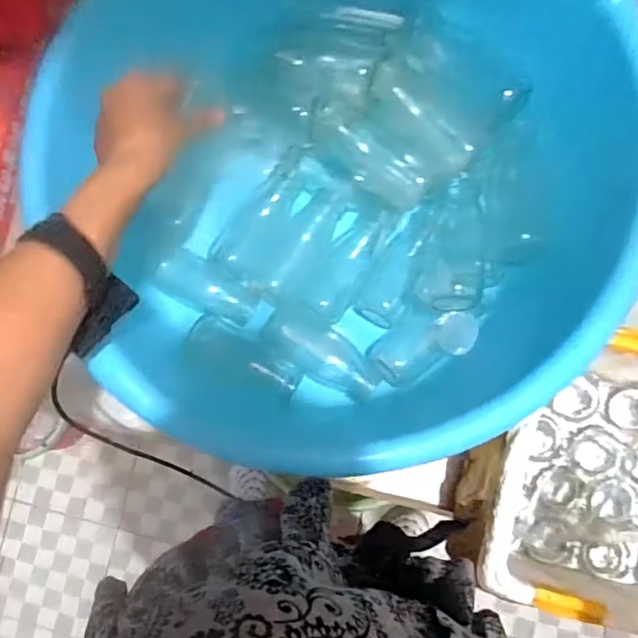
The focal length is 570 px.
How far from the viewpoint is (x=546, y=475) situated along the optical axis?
67.1 centimetres

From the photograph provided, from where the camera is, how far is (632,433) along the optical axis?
27.28 inches

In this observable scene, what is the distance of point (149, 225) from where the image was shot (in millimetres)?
717

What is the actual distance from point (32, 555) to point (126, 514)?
1.000ft

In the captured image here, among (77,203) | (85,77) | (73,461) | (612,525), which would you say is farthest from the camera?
(73,461)

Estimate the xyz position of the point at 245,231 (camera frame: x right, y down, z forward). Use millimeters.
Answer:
(-95, -104, 707)

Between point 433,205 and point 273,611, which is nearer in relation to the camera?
point 273,611

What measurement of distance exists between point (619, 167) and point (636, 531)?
1.268 feet

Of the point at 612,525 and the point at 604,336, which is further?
the point at 612,525

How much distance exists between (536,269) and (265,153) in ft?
1.114

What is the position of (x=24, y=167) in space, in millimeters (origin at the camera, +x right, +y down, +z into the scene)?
(-289, -148, 540)

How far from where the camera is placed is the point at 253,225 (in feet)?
2.331

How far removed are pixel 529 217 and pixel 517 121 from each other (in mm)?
108

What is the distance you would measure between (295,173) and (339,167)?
0.053m

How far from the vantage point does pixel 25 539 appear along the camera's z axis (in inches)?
52.67

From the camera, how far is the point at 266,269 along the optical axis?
70.2 centimetres

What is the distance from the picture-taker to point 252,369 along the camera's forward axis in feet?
2.243

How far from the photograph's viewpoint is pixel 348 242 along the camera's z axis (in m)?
0.718

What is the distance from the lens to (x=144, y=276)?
0.694 meters

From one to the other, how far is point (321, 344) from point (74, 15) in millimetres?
427

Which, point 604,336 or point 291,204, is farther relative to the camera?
point 291,204

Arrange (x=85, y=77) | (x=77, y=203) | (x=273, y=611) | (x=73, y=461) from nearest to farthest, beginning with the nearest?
(x=273, y=611), (x=77, y=203), (x=85, y=77), (x=73, y=461)

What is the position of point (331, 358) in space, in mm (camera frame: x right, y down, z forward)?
(10, 48, 677)
